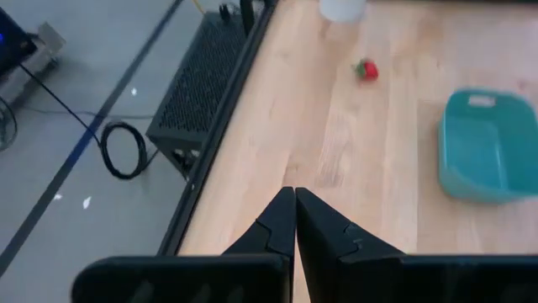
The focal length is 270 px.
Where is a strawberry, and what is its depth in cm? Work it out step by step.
Location: (365, 68)
Endpoints: (359, 62), (375, 78)
Apparent size = √((375 - 359)² + (78 - 62)²) = 23 px
Real size ≈ 4.0 cm
Depth = focal length · real size / apparent size = 270 · 4.0 / 23 = 47.0 cm
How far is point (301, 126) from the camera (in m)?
0.45
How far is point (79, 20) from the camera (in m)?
2.20
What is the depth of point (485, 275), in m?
0.04
